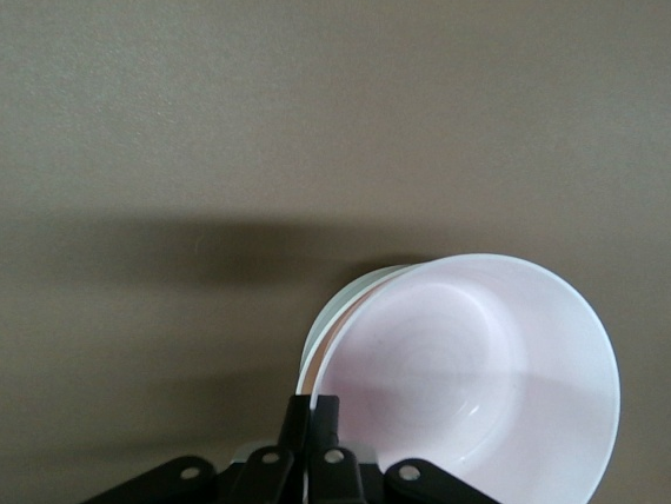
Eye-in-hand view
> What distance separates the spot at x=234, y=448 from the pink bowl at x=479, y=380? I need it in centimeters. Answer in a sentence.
The segment joining the spot at x=234, y=448 and the pink bowl at x=479, y=380 has a length of 11.9 centimeters.
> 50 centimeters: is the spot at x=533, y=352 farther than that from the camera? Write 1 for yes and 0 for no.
0
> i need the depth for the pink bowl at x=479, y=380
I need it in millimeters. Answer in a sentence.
Measured from the camera, the pink bowl at x=479, y=380 is 207 millimeters away.
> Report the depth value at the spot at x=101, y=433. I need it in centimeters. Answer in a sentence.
From where the picture was taken, the spot at x=101, y=433 is about 20.2 centimeters away.
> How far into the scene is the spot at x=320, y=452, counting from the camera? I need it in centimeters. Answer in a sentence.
The spot at x=320, y=452 has a depth from the camera of 12.0 centimeters.
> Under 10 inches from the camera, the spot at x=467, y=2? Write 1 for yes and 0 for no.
1
